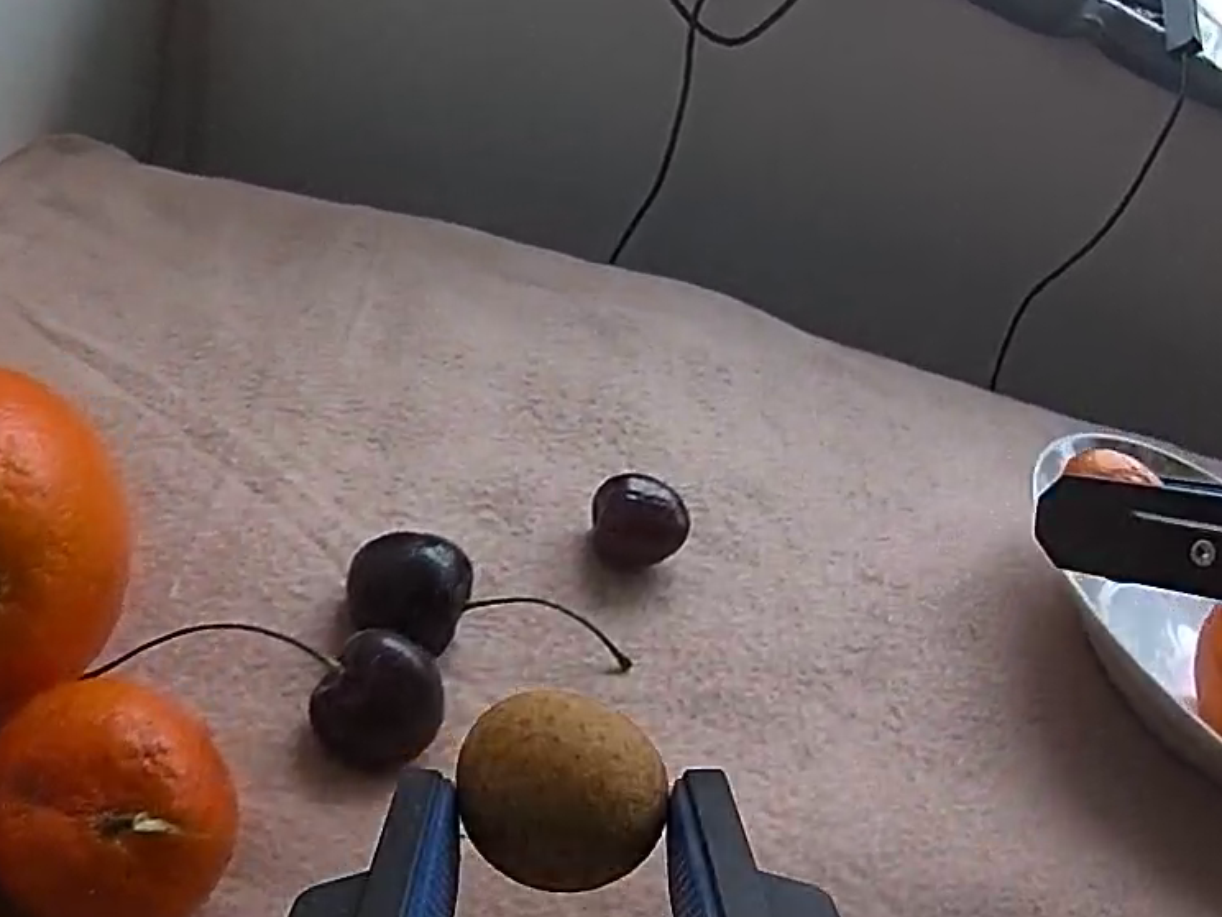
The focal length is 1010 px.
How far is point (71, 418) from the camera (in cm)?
15.9
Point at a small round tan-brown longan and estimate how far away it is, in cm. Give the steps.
Position in the image: (560, 789)
Opposite edges: (457, 791), (669, 791)
Apparent size = 669 - 457 = 212 px
True size: about 2.5 cm
Distance from the camera = focal length * true size / apparent size = 1010 * 2.5 / 212 = 11.9 cm
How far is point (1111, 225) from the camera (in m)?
0.51
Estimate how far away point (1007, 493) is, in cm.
34.3
